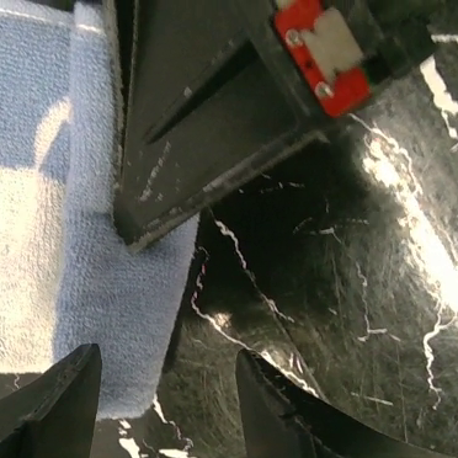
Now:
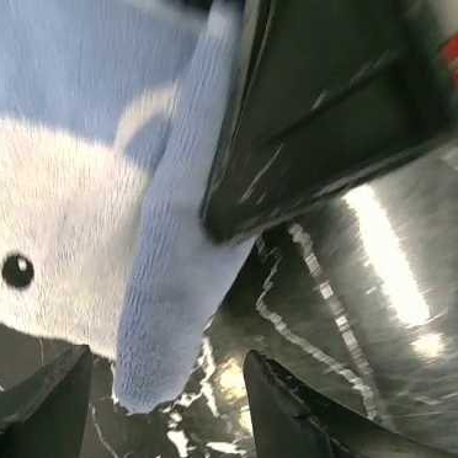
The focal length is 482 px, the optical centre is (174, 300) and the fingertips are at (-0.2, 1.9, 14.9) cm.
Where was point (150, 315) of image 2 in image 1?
[75, 324]
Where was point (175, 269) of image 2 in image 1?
[95, 274]
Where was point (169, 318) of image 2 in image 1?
[98, 325]
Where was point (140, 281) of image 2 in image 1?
[63, 291]
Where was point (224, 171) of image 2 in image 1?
[122, 172]
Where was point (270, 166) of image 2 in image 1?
[162, 162]
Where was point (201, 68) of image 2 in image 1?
[80, 69]
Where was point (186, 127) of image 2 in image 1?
[81, 132]
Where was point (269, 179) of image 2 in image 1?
[163, 175]
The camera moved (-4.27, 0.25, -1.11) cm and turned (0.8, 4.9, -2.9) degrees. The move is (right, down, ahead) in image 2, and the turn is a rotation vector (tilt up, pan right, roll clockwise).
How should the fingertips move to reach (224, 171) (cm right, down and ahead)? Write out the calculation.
Same point in image 1: (122, 172)
Lens distortion: small
Without the rotation = (122, 172) rotated by (-0.8, -4.9, 2.9) degrees = (87, 174)
Parallax in x = 87 − 224 = -137 px
Pixels from centre = 87 − 174 = -87 px
Depth = (focal length × move right − pixels from centre × move ahead) ÷ parallax = (482 × (-4.27) − (-87) × (-1.11)) ÷ (-137) = (-2058.14 − 96.57) ÷ (-137) = -2154.71 ÷ (-137) = 15.7 cm
Right of the camera = (x − centre x) × depth ÷ focal length = (224 − 174) × 15.7 ÷ 482 = 1.6 cm
Down from the camera = (y − centre y) × depth ÷ focal length = (171 − 300) × 15.7 ÷ 482 = -4.2 cm
From the fingertips = (right, down, depth) − fingertips = (1.6, -4.2, 15.7) − (-0.2, 1.9, 14.9) = (1.8, -6.1, 0.8) cm
Between the fingers? no
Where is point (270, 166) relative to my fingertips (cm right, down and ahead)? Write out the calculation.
Same point in image 1: (162, 162)
Lens distortion: small
Without the rotation = (162, 162) rotated by (-0.8, -4.9, 2.9) degrees = (128, 167)
Parallax in x = 128 − 270 = -142 px
Pixels from centre = 128 − 174 = -46 px
Depth = (focal length × move right − pixels from centre × move ahead) ÷ parallax = (482 × (-4.27) − (-46) × (-1.11)) ÷ (-142) = (-2058.14 − 51.06) ÷ (-142) = -2109.2 ÷ (-142) = 14.9 cm
Right of the camera = (x − centre x) × depth ÷ focal length = (270 − 174) × 14.9 ÷ 482 = 3.0 cm
Down from the camera = (y − centre y) × depth ÷ focal length = (166 − 300) × 14.9 ÷ 482 = -4.1 cm
From the fingertips = (right, down, depth) − fingertips = (3.0, -4.1, 14.9) − (-0.2, 1.9, 14.9) = (3.2, -6.0, 0.0) cm
Between the fingers? no
